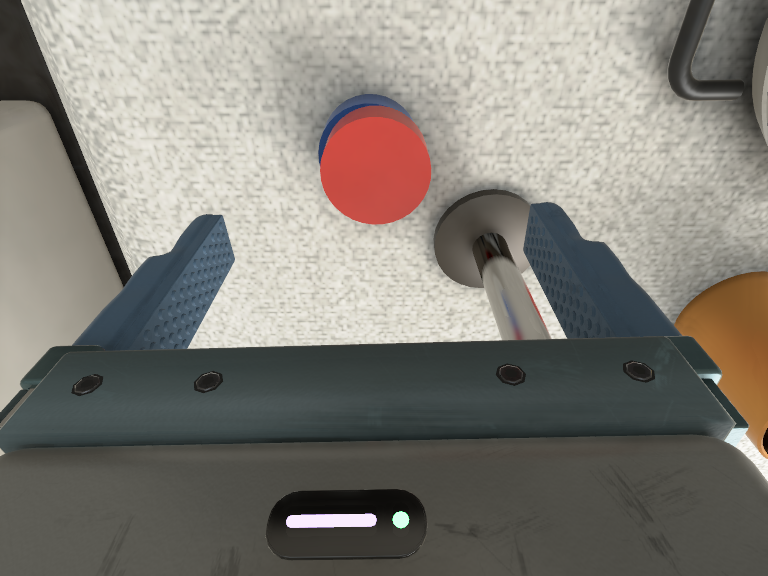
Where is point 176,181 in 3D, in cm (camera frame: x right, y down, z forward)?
(-12.7, -6.5, 26.6)

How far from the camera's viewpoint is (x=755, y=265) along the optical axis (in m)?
0.30

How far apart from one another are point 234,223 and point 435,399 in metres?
0.25

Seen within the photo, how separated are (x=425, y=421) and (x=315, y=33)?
8.65 inches

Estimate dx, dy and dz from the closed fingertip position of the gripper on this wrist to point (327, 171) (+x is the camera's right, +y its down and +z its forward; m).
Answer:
(-0.026, -0.038, 0.055)

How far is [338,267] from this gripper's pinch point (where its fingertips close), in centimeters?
14.3

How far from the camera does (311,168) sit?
261 mm

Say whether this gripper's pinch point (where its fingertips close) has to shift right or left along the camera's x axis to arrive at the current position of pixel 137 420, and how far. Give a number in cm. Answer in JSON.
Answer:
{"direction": "left", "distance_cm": 3.5}

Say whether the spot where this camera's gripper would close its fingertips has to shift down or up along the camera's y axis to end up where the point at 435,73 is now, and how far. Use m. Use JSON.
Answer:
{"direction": "up", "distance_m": 0.094}

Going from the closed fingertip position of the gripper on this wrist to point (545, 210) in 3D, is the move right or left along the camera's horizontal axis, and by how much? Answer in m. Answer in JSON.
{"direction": "right", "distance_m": 0.058}

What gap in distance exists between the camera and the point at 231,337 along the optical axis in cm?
34.0

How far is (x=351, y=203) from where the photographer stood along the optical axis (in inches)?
8.95

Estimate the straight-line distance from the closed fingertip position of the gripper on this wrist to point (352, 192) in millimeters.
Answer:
69

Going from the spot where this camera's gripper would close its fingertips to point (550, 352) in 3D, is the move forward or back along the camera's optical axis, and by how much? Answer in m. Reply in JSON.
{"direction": "back", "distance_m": 0.087}

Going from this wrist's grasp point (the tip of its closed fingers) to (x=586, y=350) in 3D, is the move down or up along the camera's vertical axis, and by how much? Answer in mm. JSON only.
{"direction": "down", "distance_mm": 32}

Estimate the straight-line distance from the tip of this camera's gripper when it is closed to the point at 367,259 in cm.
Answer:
13.7

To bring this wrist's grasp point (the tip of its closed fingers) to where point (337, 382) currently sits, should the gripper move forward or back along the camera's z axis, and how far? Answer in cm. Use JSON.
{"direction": "back", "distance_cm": 9.1}

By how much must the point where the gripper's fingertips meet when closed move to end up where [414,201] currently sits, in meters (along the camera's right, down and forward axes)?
(0.019, -0.024, 0.064)

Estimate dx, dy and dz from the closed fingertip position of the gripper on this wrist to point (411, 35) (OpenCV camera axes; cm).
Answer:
(1.7, -10.8, 5.9)

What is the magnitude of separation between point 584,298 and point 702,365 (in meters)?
0.03
